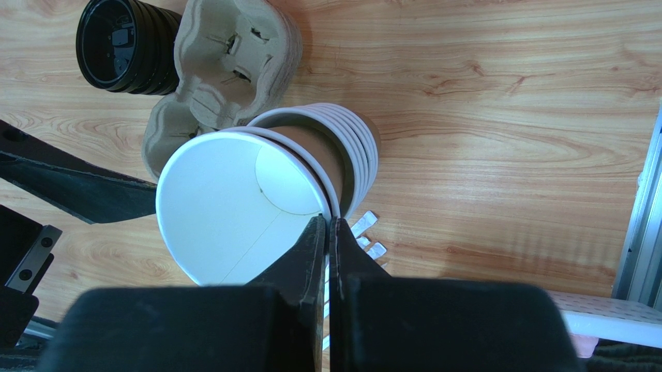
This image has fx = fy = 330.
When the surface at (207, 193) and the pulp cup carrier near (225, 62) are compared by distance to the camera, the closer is the surface at (207, 193).
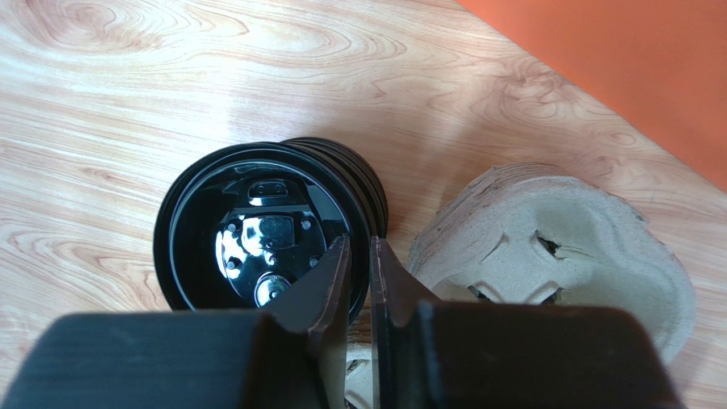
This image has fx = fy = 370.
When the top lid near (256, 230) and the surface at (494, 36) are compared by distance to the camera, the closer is the top lid near (256, 230).
